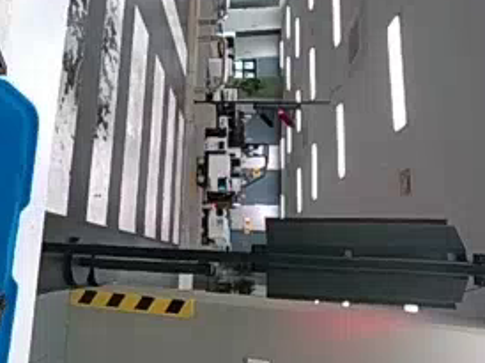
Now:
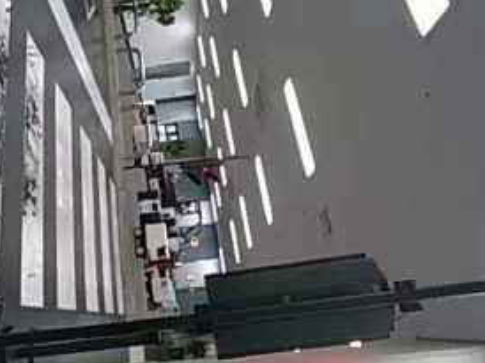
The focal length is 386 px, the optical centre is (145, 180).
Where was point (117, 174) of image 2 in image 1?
[187, 107]
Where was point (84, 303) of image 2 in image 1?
[142, 228]
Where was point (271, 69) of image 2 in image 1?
[375, 6]
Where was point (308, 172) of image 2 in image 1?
[397, 126]
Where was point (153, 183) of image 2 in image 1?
[222, 120]
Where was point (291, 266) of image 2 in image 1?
[360, 221]
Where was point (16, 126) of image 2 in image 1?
[94, 49]
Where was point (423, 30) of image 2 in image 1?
out of view
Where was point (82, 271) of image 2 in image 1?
[143, 198]
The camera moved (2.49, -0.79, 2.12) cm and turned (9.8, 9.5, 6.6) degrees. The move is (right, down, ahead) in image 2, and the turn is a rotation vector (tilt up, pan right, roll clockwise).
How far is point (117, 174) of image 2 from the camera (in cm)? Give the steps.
Match in image 1: (187, 107)
Lens distortion: small
Without the rotation = (187, 107) rotated by (-9.8, -9.5, -6.6) degrees = (118, 173)
Disparity in x = 118 − 117 = 1 px, too small to triangulate
Depth by eye ≈ 712.1 cm
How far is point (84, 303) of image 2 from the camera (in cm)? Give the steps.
Match in image 1: (142, 228)
Lens distortion: small
Without the rotation = (142, 228) rotated by (-9.8, -9.5, -6.6) degrees = (86, 302)
Disparity in x = 86 − 84 = 2 px, too small to triangulate
Depth by eye ≈ 398.8 cm
